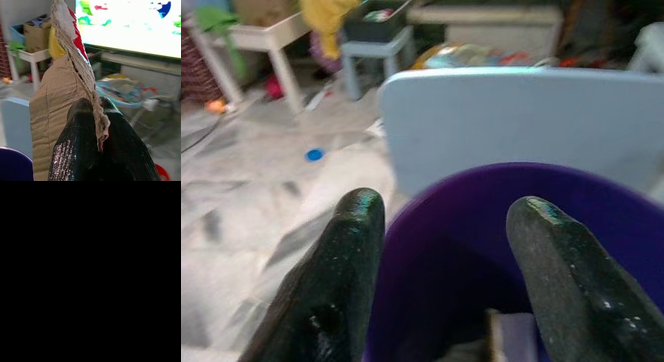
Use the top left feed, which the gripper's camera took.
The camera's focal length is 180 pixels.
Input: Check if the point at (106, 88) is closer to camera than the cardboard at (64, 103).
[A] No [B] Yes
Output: A
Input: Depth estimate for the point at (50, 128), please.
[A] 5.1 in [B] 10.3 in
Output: A
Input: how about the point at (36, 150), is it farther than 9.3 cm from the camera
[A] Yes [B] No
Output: A
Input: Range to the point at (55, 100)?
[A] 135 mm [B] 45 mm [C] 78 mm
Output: A
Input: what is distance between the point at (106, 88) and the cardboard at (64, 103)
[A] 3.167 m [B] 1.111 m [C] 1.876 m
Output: B
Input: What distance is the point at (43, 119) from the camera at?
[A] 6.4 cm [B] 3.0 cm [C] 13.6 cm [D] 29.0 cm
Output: C
